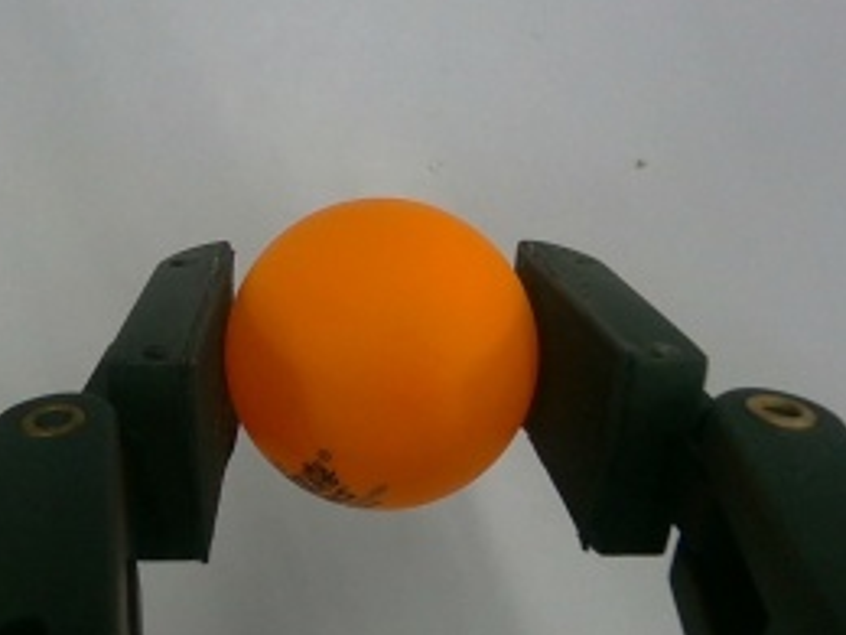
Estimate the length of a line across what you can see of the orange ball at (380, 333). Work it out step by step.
True size ≈ 4.1 cm
Edges: (380, 200), (380, 506)
Apparent size = 506 − 200 = 306 px
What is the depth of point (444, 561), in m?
0.171
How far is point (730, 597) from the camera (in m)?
0.067
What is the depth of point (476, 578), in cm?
17.0
